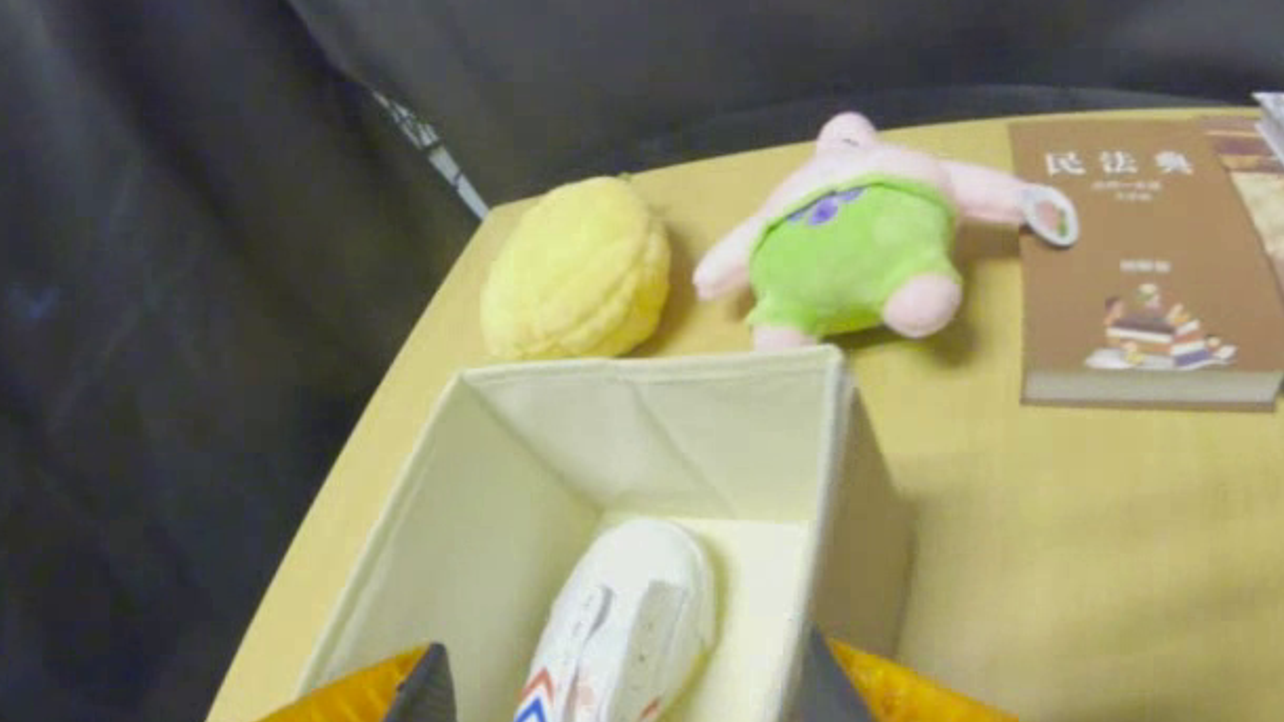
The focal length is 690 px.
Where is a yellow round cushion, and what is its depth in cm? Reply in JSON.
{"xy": [573, 268], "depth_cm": 50.7}
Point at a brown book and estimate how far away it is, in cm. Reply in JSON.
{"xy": [1148, 264], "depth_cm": 33.0}
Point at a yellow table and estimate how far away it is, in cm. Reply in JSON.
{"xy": [1120, 558], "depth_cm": 27.7}
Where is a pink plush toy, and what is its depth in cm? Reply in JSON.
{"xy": [861, 236], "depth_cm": 37.1}
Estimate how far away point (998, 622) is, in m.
0.294
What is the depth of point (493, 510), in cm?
36.7
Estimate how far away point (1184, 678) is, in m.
0.221
